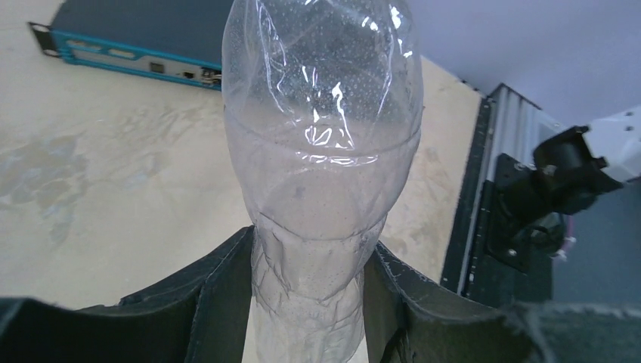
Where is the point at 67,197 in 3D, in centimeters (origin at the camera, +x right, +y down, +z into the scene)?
(-24.5, 1.3, 30.7)

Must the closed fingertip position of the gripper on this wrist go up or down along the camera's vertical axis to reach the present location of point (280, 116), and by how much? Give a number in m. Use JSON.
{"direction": "up", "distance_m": 0.044}

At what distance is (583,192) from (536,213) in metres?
0.077

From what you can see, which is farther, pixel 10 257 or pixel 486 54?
pixel 486 54

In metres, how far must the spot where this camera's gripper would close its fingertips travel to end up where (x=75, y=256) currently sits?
0.258

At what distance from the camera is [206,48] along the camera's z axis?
1.301 ft

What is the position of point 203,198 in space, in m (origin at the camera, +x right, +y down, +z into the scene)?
(-0.131, 0.017, 0.351)

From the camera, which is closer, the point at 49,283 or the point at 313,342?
the point at 313,342

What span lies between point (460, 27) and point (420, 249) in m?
0.448

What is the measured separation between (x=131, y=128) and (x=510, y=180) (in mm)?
541

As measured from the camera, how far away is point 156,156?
356 mm

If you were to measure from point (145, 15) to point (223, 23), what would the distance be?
0.298 ft

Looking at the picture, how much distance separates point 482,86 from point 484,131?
156 mm

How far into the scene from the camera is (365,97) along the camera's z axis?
0.100 m

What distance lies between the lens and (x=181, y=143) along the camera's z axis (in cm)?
37.3

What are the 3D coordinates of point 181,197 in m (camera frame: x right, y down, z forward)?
(-0.152, 0.015, 0.344)

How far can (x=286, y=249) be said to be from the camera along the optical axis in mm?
109

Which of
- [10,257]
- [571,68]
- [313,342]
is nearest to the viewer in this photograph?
[313,342]

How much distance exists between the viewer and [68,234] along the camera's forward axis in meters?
0.293

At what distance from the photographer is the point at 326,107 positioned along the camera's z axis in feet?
0.323

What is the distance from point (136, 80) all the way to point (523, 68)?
661mm

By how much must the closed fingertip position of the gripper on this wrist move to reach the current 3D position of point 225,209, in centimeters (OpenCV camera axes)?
(-10.0, 0.4, 20.6)

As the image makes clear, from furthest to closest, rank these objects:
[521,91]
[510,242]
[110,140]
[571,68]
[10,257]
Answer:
[521,91]
[571,68]
[510,242]
[110,140]
[10,257]

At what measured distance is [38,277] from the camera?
0.271 meters

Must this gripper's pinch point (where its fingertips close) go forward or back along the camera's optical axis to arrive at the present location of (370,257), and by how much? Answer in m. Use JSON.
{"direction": "back", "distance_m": 0.036}

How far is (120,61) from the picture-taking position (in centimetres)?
37.5
